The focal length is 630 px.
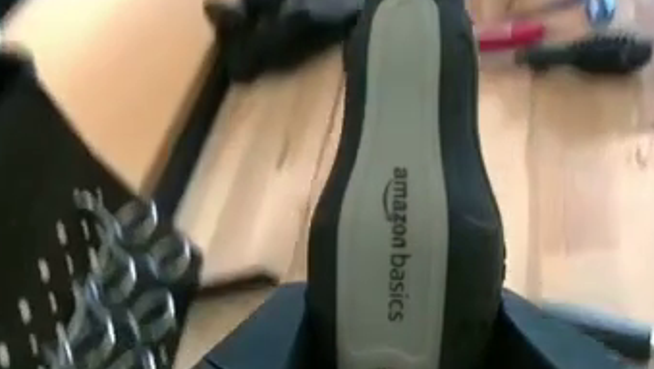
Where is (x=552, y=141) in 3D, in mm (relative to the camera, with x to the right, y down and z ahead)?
(151, -28, 419)

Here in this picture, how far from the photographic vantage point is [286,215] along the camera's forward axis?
1.638ft

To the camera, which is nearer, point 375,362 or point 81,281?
point 375,362

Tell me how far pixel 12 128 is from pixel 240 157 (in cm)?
38.9

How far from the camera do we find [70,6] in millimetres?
1253

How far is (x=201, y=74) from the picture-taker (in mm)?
747

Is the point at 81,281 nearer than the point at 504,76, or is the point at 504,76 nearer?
the point at 81,281

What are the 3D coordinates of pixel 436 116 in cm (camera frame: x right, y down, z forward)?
(1.6, -1.0, 9.4)

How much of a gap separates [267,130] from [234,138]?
3.9 centimetres

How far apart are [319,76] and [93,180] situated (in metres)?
0.285

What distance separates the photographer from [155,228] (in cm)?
40.7

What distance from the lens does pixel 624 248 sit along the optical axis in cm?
34.1

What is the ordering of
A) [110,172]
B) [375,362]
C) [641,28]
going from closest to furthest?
[375,362], [110,172], [641,28]

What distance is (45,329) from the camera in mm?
332

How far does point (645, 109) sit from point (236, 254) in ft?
1.021

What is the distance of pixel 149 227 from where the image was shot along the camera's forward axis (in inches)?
15.89

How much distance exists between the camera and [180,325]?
0.435 m

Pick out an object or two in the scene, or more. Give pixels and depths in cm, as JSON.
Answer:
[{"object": "screwdriver", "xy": [398, 223], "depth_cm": 9.0}]
